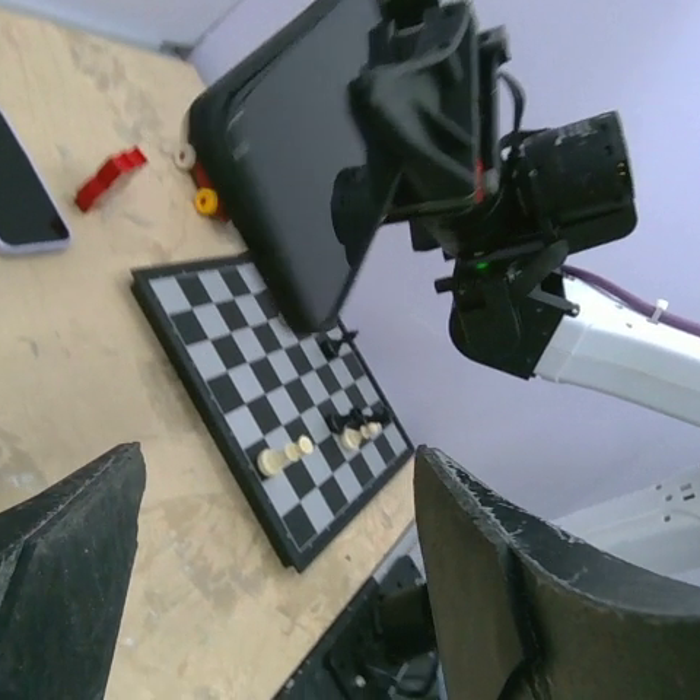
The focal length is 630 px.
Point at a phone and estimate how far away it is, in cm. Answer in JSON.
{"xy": [21, 222], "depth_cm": 51.6}
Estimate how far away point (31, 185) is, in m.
0.541
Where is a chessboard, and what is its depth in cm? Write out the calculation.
Position in the image: (277, 393)
Edge pixels: (210, 259), (353, 515)
Span in the image = sqrt((353 - 210)^2 + (515 - 259)^2) = 293 px
Physical span: about 31.1 cm
Depth = focal length * physical span / span in the image = 630 * 31.1 / 293 = 66.9 cm
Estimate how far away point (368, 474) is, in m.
0.714
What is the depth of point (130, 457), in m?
0.135
